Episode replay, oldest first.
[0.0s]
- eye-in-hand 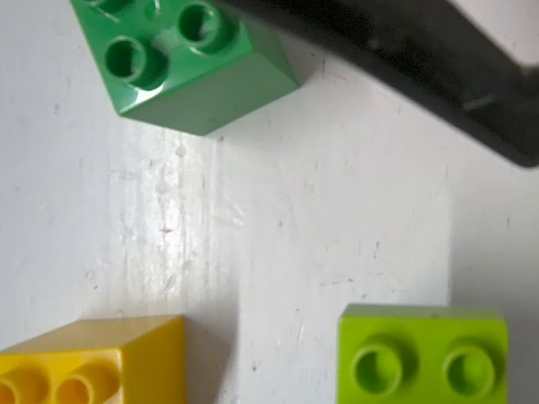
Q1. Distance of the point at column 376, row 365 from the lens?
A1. 3.3 inches

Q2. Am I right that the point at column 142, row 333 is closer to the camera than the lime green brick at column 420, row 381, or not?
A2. No

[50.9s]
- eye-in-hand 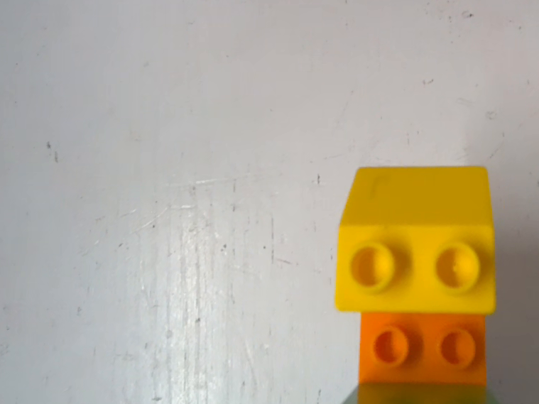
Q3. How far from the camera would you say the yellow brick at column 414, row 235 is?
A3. 3.5 inches

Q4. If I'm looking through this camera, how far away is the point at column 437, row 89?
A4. 7.2 inches

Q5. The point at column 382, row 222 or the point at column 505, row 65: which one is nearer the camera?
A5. The point at column 382, row 222

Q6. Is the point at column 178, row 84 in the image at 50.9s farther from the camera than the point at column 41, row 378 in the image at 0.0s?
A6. Yes

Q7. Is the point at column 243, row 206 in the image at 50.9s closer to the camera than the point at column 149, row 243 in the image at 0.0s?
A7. No

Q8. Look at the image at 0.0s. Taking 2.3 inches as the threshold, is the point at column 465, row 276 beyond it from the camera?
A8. Yes

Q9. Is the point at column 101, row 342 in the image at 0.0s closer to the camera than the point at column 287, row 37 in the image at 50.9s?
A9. Yes

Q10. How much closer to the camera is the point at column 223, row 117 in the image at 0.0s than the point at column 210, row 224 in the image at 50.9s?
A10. 2.7 inches

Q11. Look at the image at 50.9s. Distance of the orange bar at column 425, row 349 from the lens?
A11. 3.7 inches

